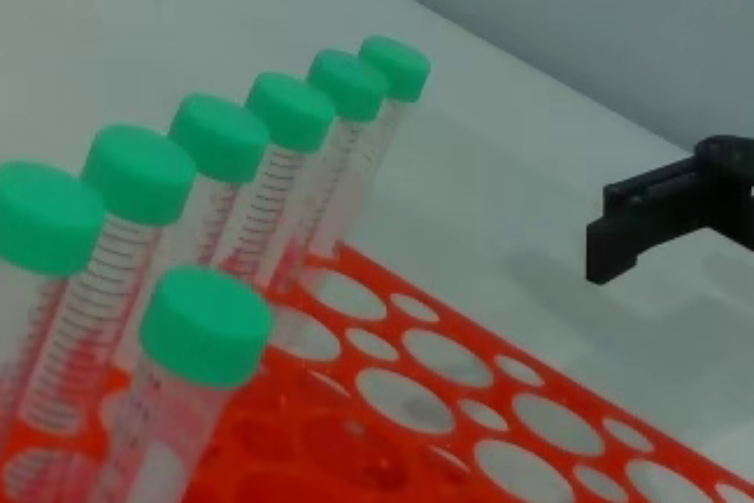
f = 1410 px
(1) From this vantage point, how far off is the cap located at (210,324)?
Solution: The camera is 0.228 m from the cap located at (210,324).
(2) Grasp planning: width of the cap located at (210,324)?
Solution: Probably around 0.019 m.
